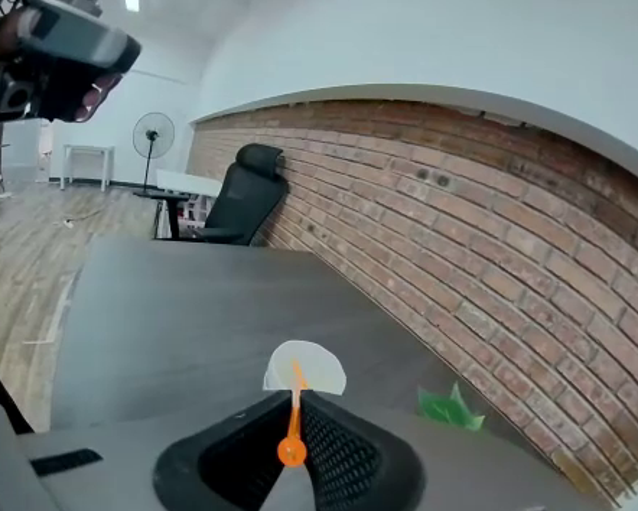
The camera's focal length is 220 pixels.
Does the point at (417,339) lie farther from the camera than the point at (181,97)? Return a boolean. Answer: false
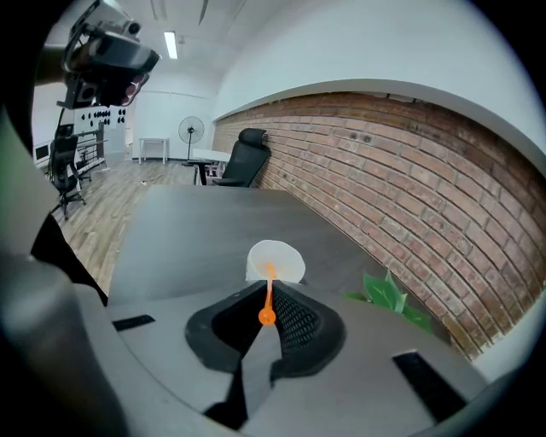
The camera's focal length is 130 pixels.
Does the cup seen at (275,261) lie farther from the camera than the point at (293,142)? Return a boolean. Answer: false
